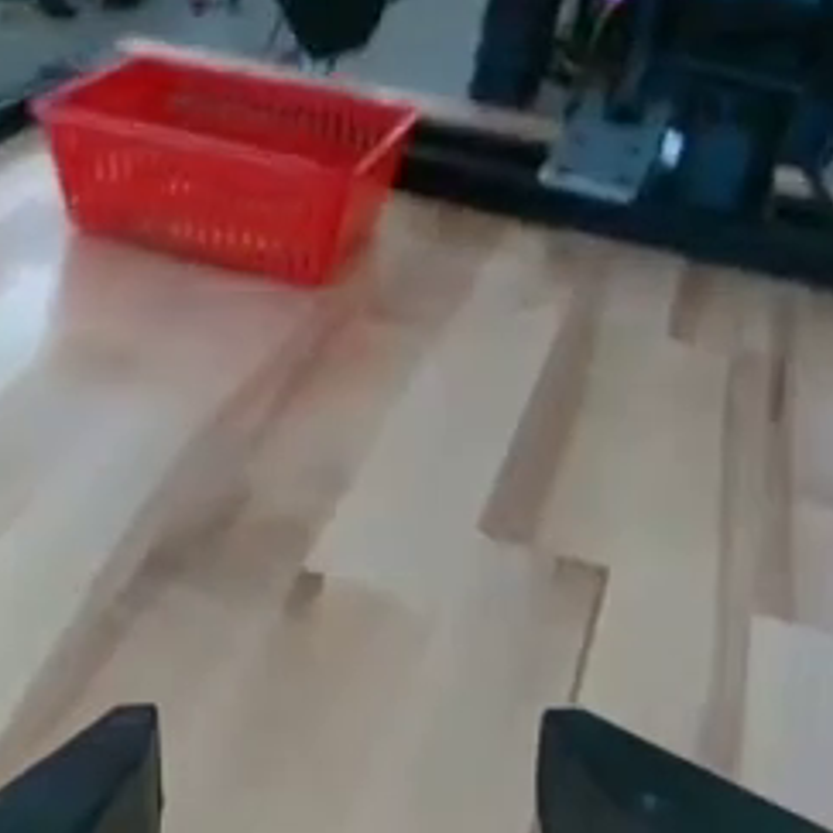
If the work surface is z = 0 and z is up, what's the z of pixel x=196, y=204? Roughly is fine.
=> 27 millimetres
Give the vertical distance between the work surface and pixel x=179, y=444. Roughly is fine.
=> 0 millimetres
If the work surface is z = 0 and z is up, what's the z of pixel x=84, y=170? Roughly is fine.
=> 31 millimetres
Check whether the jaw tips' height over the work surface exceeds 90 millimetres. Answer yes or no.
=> Yes
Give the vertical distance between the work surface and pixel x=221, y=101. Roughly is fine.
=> 38 millimetres
